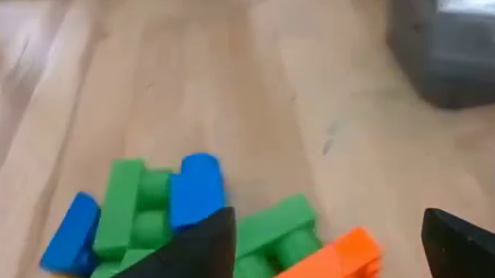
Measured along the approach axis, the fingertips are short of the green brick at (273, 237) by 71 mm.
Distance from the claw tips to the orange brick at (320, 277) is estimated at 78 mm.
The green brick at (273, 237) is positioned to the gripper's left.
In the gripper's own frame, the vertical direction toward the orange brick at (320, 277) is down.
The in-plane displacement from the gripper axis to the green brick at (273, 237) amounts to 24 mm to the left and 49 mm down.
